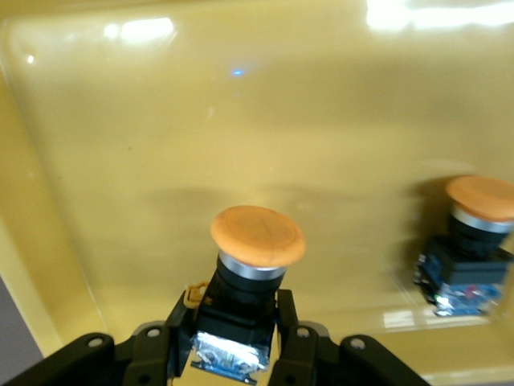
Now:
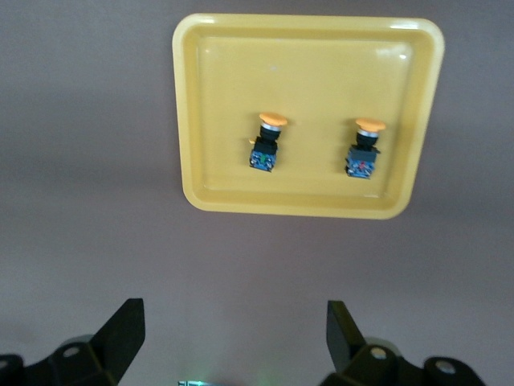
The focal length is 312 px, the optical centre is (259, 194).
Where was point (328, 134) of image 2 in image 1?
[375, 221]
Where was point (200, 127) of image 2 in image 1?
[72, 246]
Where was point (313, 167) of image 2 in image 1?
[346, 288]
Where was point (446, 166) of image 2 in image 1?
out of view
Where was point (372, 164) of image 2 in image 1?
[495, 287]
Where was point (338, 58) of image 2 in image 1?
[393, 37]
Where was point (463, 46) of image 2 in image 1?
out of view
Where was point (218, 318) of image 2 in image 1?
out of view
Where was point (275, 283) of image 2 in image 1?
out of view
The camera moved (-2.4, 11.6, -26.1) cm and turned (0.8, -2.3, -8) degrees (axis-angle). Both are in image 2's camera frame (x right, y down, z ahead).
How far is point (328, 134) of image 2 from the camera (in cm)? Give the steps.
In image 1: (375, 221)
Lens distortion: small
With the camera's turn undone = (375, 221) rotated by (-0.8, 2.3, 8) degrees = (384, 243)
Parallax in y = 243 - 134 = 109 px
Pixels from centre = 243 - 194 = 49 px
Depth = (focal length * move down - pixels from centre * move ahead) / parallax = (312 * 11.6 - 49 * (-26.1)) / 109 = (3619.2 - (-1278.9)) / 109 = 4898.1 / 109 = 44.9 cm
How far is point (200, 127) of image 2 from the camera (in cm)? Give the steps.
In image 1: (72, 246)
Lens distortion: small
With the camera's turn undone = (72, 246) rotated by (-0.8, 2.3, 8) degrees = (83, 224)
Parallax in x = 83 - 200 = -117 px
Pixels from centre = 83 - 259 = -176 px
Depth = (focal length * move right - pixels from centre * move ahead) / parallax = (312 * (-2.4) - (-176) * (-26.1)) / (-117) = (-748.8 - 4593.6) / (-117) = -5342.4 / (-117) = 45.7 cm
